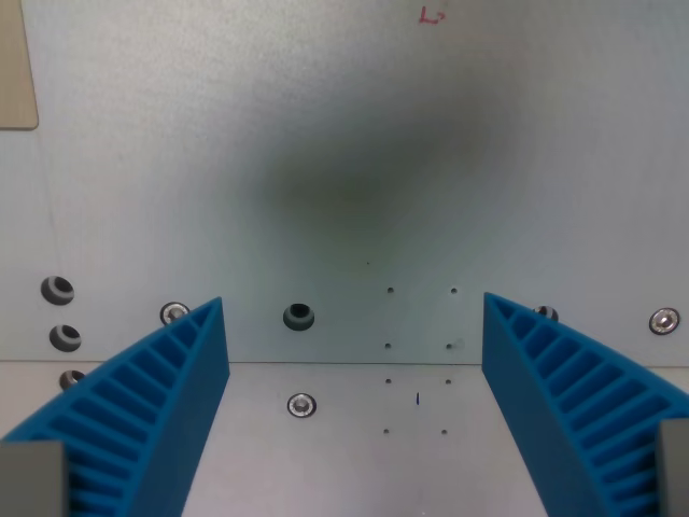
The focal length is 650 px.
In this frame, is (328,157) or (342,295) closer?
(328,157)

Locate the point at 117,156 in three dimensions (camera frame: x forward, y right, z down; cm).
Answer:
(33.8, -11.9, -5.6)

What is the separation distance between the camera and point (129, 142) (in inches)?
13.20

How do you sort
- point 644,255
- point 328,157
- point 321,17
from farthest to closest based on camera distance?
point 644,255
point 328,157
point 321,17

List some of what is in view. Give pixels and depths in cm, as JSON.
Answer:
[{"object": "grey metal plate", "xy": [345, 162], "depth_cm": 34.0}]

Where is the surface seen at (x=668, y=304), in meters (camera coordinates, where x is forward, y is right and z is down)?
(0.375, 0.182, 0.022)

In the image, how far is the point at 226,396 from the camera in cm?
39.4

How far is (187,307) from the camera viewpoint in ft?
1.219

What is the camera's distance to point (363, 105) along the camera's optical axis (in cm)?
32.9

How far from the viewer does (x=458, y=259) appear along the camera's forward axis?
0.362m

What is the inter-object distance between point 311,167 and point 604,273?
6.84 inches

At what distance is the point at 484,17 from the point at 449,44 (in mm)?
20

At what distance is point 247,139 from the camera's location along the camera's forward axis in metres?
0.335

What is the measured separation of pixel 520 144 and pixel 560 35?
55mm

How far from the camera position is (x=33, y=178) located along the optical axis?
343mm

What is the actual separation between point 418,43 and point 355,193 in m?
0.081

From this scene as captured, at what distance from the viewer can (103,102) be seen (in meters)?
0.328

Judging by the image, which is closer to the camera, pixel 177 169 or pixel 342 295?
pixel 177 169
